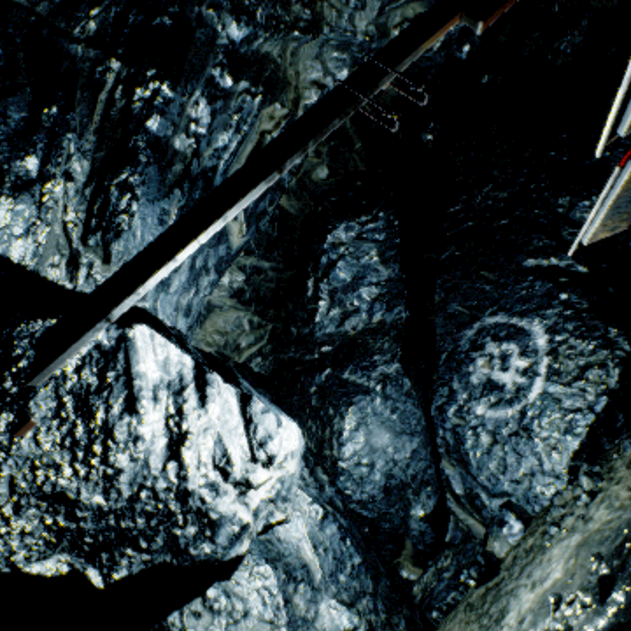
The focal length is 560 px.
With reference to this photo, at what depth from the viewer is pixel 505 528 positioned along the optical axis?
8916 mm

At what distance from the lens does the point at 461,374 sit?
1041 centimetres

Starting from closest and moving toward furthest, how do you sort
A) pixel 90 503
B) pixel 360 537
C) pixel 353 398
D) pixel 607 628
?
pixel 90 503 → pixel 607 628 → pixel 360 537 → pixel 353 398

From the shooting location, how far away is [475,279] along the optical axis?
10694mm

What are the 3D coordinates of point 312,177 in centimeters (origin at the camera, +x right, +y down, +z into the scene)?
(-9, -241, 995)

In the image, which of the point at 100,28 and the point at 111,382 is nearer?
the point at 111,382

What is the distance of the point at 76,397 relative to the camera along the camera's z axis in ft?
12.0

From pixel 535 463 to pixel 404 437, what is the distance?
2.16 meters

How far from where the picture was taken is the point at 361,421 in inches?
390

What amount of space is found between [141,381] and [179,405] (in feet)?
1.97

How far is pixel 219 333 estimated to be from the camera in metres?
9.63

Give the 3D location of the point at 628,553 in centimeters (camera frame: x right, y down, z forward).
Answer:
(307, 236, 572)

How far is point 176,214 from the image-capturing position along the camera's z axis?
5774 mm

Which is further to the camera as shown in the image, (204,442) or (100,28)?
(204,442)

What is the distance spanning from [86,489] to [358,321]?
24.7 feet

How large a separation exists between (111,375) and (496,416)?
24.6ft

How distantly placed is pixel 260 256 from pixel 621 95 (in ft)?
24.3

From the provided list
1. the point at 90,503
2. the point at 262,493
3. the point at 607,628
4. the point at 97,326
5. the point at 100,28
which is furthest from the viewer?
the point at 262,493

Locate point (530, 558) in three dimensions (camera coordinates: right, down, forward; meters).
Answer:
(2.82, 3.24, 7.59)

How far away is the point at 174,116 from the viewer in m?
5.27

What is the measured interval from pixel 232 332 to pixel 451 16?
6.49 metres

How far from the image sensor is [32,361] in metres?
3.38

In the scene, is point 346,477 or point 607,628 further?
point 346,477
